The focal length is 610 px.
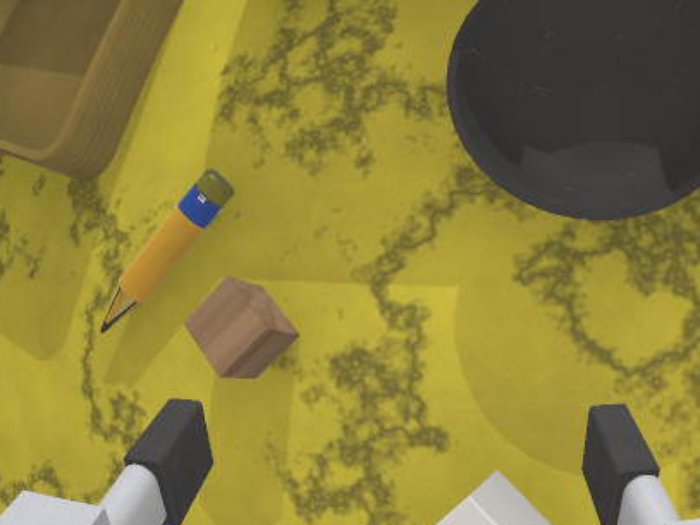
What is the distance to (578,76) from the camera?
196 mm

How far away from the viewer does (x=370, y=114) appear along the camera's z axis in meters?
0.229

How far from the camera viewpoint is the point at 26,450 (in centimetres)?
27.0

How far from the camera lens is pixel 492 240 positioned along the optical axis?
202 mm

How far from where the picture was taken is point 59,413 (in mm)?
264

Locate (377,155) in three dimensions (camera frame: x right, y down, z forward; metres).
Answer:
(0.010, -0.039, 0.224)

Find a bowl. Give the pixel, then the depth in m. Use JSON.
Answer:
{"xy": [597, 85], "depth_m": 0.193}

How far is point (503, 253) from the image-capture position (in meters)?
0.200

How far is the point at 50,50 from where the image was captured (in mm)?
317

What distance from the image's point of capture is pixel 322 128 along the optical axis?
0.236 metres

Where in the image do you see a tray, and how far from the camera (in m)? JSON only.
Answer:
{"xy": [54, 43], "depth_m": 0.317}

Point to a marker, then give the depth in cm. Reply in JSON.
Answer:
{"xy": [169, 245], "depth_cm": 23.7}

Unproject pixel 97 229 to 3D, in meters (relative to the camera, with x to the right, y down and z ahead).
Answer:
(-0.120, -0.014, 0.274)
